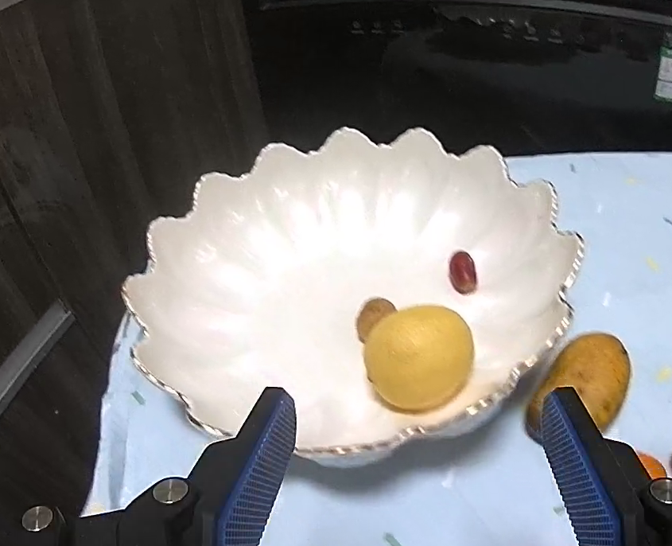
**Which is farther away in this picture, point column 564, row 521 or point column 274, row 373?
[A] point column 274, row 373 [B] point column 564, row 521**
A

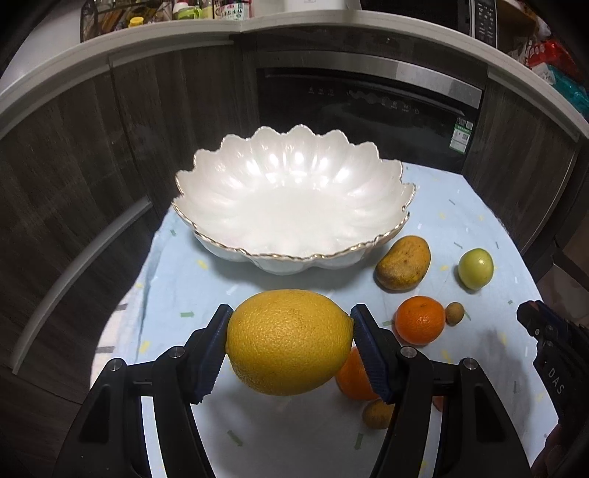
**Which is farther away in this picture, point column 247, row 345 or point column 433, row 222?
[A] point column 247, row 345 [B] point column 433, row 222**
B

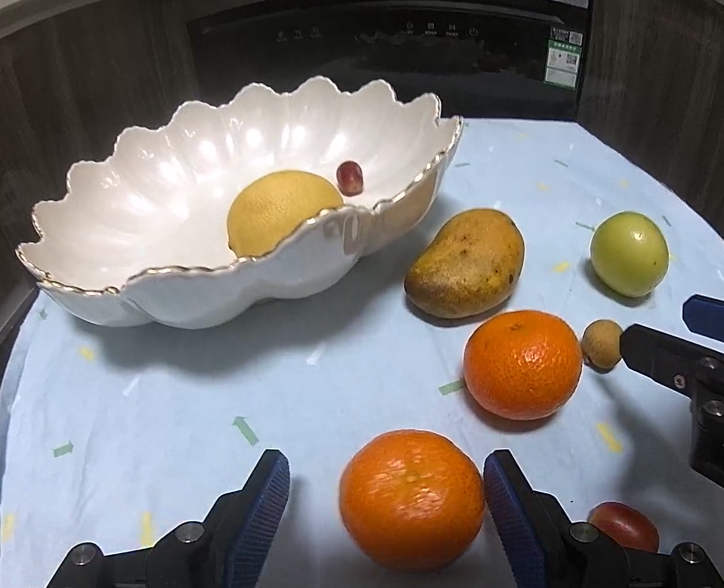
**Which is farther away in this picture, point column 652, row 318 or point column 548, row 480?
[A] point column 652, row 318 [B] point column 548, row 480**
A

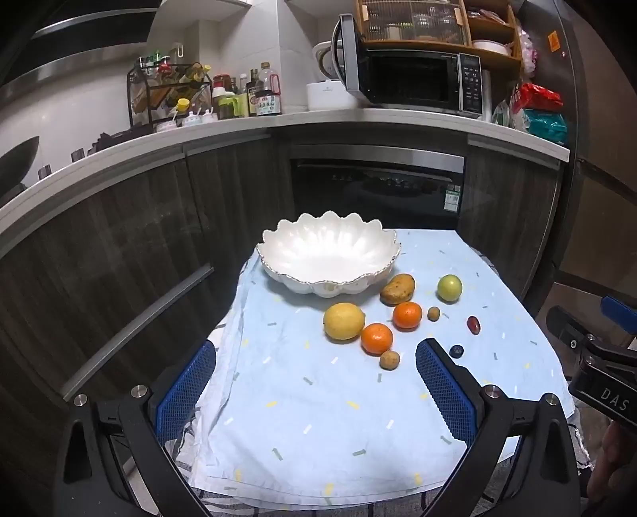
**Which is farther away in this picture, point column 213, row 150 or point column 147, row 184?
[A] point column 147, row 184 [B] point column 213, row 150**
B

